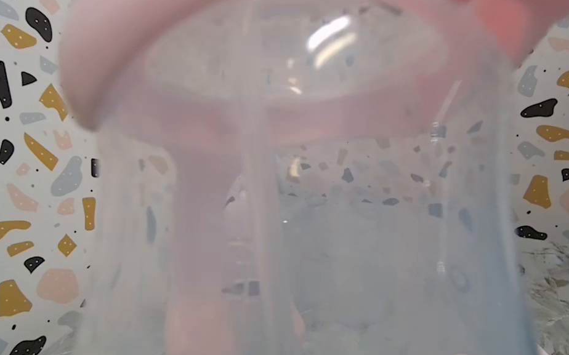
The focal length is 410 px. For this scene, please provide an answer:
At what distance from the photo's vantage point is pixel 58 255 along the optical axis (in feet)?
2.041

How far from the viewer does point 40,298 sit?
23.74 inches

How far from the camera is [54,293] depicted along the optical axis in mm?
619

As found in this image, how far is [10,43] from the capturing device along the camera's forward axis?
0.566 meters

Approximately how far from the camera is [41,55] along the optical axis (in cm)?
59.5

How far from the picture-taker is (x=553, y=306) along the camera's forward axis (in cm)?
50.5

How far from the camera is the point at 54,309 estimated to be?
2.032ft

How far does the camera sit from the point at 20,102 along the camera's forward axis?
575mm
